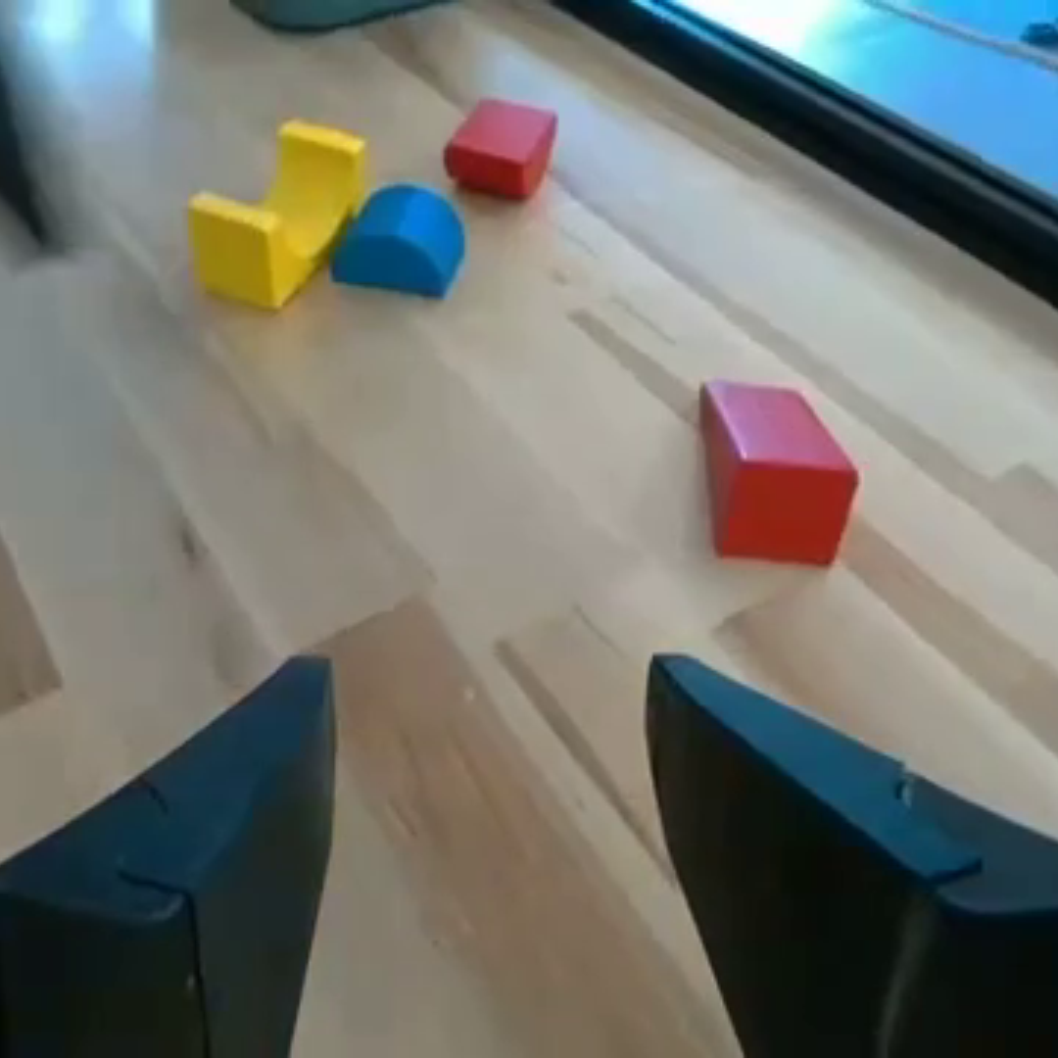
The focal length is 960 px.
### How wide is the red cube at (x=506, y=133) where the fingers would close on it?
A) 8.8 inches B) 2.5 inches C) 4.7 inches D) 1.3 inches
D) 1.3 inches

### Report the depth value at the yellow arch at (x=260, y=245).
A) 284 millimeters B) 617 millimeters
A) 284 millimeters

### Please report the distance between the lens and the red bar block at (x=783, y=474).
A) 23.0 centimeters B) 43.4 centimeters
A) 23.0 centimeters

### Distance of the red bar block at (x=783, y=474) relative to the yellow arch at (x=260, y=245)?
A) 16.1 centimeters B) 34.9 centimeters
A) 16.1 centimeters

